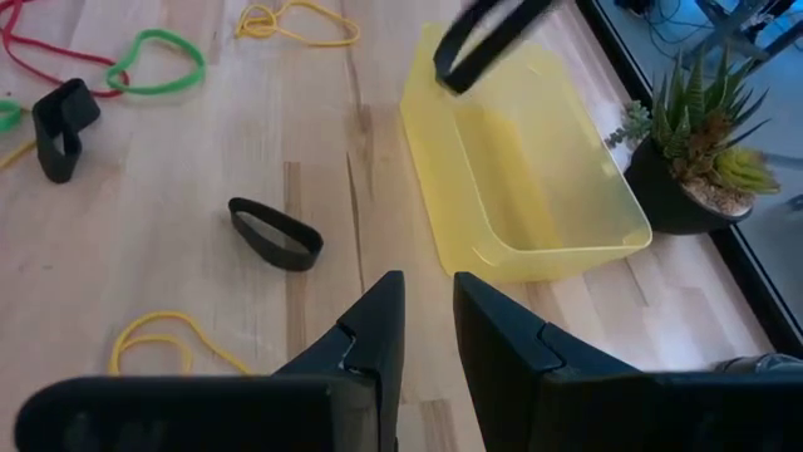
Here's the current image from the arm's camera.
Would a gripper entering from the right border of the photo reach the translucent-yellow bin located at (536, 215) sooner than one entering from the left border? Yes.
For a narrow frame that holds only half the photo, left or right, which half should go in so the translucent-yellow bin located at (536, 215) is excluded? Left.
